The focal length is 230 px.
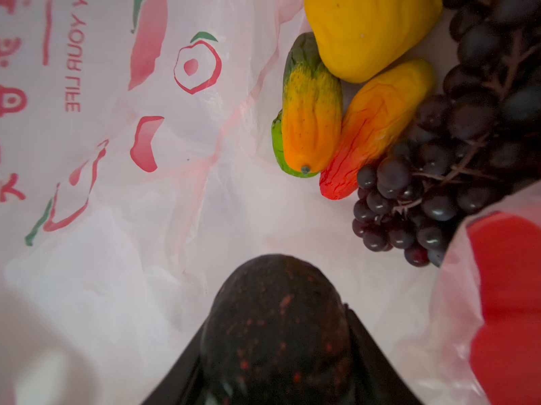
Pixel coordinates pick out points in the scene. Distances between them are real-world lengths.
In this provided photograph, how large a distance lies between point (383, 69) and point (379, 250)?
0.120 m

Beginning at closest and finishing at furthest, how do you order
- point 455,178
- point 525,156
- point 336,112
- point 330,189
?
point 525,156
point 455,178
point 336,112
point 330,189

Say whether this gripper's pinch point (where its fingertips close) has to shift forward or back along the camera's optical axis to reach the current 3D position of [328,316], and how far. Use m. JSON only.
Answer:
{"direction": "back", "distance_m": 0.028}

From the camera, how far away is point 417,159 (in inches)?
4.87

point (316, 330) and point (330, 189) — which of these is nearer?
point (316, 330)

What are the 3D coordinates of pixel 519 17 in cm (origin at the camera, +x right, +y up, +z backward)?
(10.7, 7.4, -8.9)

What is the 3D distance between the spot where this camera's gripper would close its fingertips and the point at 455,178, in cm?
12.1

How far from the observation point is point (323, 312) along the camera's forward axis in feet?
0.225

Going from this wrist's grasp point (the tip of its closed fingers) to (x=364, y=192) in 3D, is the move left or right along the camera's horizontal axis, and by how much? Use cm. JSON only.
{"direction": "right", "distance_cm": 7.1}

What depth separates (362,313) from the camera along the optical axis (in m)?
0.185

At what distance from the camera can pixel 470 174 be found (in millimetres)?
117

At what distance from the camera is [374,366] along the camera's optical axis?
0.212 ft

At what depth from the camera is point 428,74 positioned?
12.8 centimetres

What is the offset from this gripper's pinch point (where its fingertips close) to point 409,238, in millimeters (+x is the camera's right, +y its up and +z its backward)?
(93, 23, -58)

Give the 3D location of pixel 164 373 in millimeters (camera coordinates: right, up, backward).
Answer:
(-137, -207, -310)

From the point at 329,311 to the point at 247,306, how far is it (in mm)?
25

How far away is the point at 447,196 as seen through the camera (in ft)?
0.404

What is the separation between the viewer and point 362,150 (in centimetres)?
16.3

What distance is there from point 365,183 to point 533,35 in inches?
4.01

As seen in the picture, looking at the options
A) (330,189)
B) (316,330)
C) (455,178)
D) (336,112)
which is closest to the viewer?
(316,330)

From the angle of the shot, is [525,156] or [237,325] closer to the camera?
[237,325]

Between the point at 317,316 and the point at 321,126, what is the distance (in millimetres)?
121

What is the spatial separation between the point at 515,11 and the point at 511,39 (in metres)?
0.011

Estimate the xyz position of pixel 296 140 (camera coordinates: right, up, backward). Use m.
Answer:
(0.018, 0.042, -0.160)

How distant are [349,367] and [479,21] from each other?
0.155 meters

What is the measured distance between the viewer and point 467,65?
10.9 cm

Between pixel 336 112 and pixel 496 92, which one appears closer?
pixel 496 92
